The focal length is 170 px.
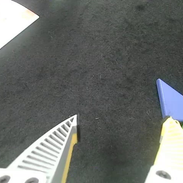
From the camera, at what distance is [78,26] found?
0.228m

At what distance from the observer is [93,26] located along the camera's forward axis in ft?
0.748

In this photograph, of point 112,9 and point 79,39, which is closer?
point 79,39

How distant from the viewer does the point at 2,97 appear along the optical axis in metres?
0.182

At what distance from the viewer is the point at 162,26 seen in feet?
0.750

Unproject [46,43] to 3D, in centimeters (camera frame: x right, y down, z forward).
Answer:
(-5.6, -6.0, 21.4)

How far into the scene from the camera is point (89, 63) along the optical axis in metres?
0.202

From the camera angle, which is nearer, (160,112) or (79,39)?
(160,112)

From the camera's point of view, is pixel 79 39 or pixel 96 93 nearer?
pixel 96 93

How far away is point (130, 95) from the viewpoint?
0.604 feet

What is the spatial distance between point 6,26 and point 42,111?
13.3 cm

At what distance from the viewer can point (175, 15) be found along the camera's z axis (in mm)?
238

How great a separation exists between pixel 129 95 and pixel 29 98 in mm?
105

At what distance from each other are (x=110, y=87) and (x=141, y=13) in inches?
4.91

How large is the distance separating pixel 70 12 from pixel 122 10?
2.81 inches

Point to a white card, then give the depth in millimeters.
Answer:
[0,23], 229 millimeters

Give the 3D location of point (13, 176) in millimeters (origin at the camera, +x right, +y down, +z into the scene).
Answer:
(-32, 35, 71)

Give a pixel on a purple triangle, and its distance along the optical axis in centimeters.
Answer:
(177, 105), 17.1 centimeters

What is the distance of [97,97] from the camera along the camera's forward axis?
7.20 inches
